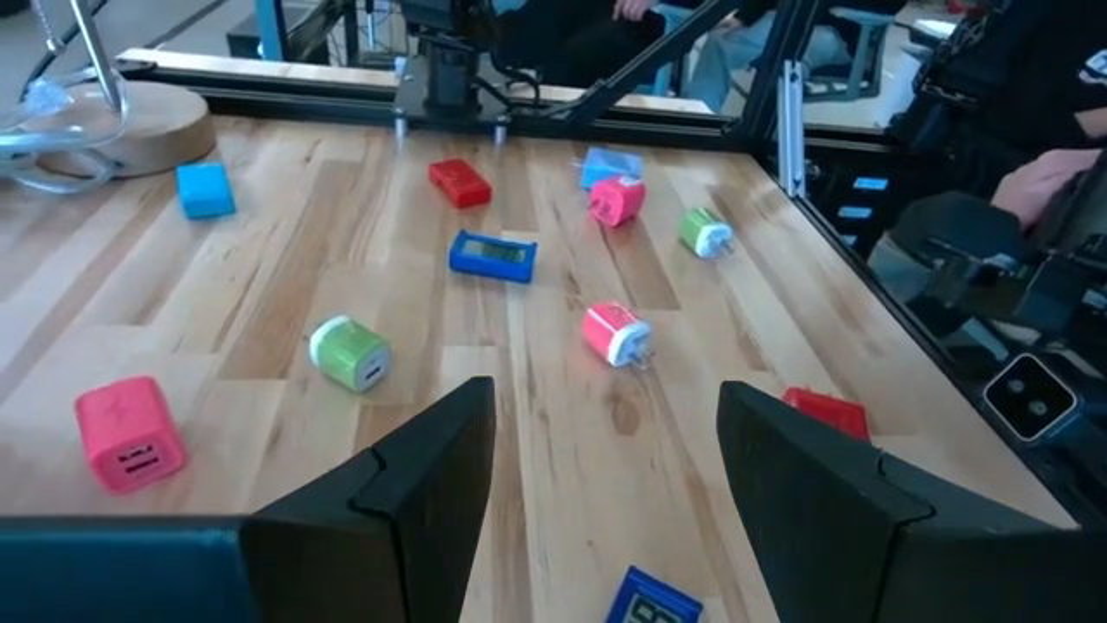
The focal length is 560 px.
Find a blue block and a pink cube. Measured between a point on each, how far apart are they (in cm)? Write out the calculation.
Blue block: at (204, 196), depth ≈ 43.3 cm
Pink cube: at (125, 421), depth ≈ 25.1 cm
Gap across the image ≈ 16.2 cm
Depth gap = 43.3 - 25.1 = 18.2 cm
Total distance = √(gap across the image² + depth gap²) = √(16.2² + 18.2²) = 24.4 cm
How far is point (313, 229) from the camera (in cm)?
44.4
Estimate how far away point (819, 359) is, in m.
0.40
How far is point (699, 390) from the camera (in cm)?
36.2
